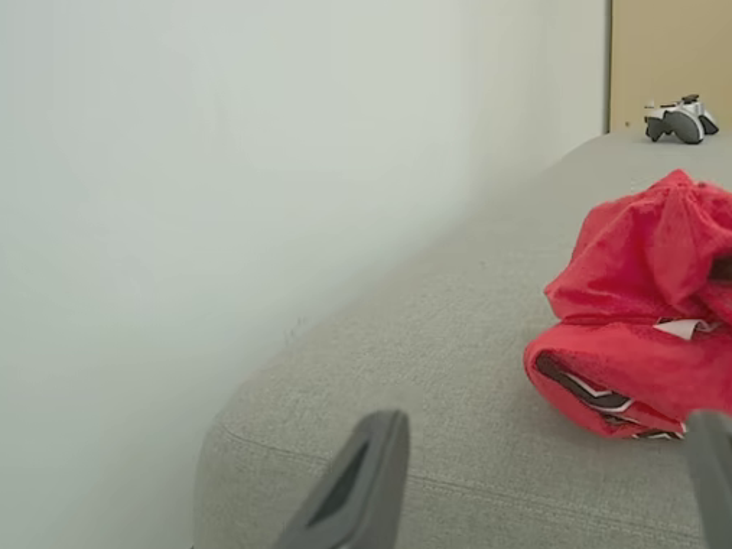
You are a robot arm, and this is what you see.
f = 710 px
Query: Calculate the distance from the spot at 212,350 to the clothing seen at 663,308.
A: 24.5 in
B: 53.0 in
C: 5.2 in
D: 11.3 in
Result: A
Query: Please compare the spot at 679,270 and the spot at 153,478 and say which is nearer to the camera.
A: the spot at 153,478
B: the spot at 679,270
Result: B
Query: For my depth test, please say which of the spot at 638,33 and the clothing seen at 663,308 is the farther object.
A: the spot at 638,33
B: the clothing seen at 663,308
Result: A
